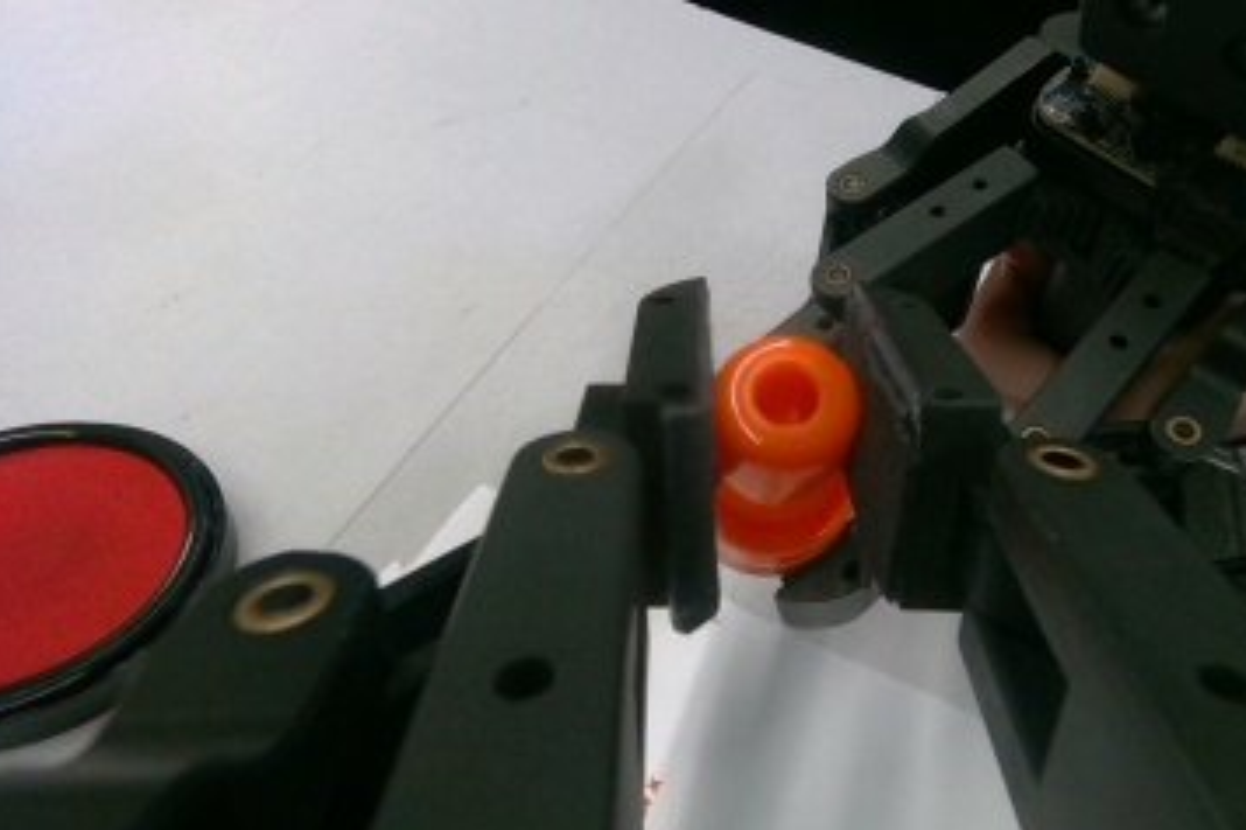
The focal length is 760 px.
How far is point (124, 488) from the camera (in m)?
0.162
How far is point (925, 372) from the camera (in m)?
0.084
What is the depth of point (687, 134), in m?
0.334
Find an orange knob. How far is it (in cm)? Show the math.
Pixel: (782, 383)
Edges: (787, 337), (787, 569)
Size in the image = 569 − 337 = 232 px
True size ≈ 3.2 cm
Depth = focal length × true size / size in the image = 760 × 3.2 / 232 = 10.5 cm
